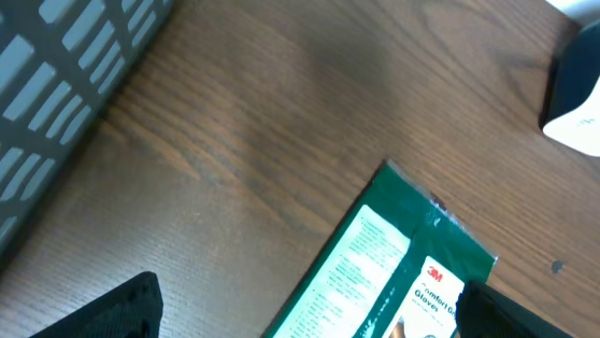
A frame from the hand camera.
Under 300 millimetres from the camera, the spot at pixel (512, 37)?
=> no
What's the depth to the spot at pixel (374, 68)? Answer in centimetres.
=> roughly 31.7 centimetres
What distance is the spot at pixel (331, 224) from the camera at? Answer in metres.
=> roughly 0.287 metres
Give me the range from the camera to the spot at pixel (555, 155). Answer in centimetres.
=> roughly 35.1 centimetres
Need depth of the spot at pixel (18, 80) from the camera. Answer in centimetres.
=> roughly 13.1 centimetres
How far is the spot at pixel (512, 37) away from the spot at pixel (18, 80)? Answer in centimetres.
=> roughly 41.4 centimetres
